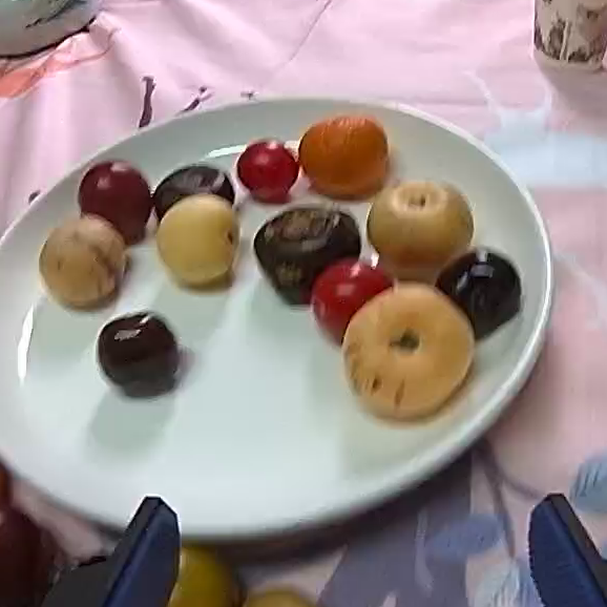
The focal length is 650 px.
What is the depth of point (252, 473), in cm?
22.6
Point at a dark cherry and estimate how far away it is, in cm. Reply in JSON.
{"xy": [480, 279], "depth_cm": 24.0}
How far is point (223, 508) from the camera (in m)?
0.212
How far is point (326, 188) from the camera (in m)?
0.314
